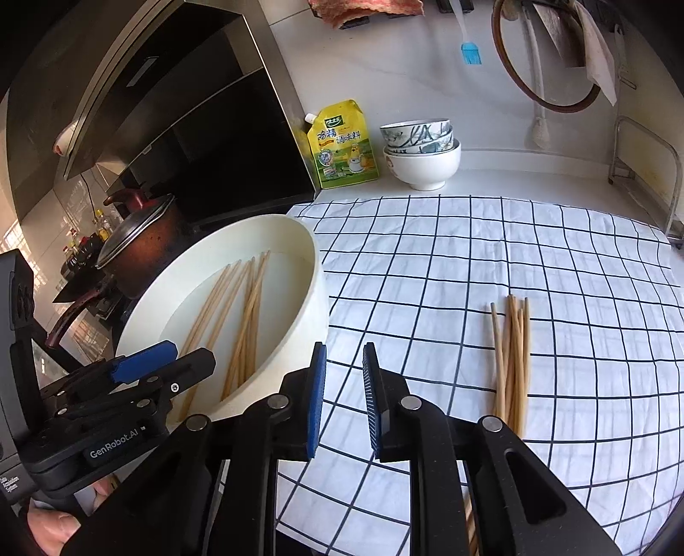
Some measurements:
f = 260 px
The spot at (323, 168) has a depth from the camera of 50.6 centimeters.
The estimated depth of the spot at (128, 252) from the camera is 29.0 centimeters.
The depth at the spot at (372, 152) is 47.5 centimeters.
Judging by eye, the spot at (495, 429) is 6.0 centimeters from the camera.
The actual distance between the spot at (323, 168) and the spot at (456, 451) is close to 54.3 centimeters.
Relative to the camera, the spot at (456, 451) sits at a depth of 6.4 centimeters.
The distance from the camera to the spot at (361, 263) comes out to 32.8 centimeters.
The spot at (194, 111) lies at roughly 40.2 centimeters from the camera.
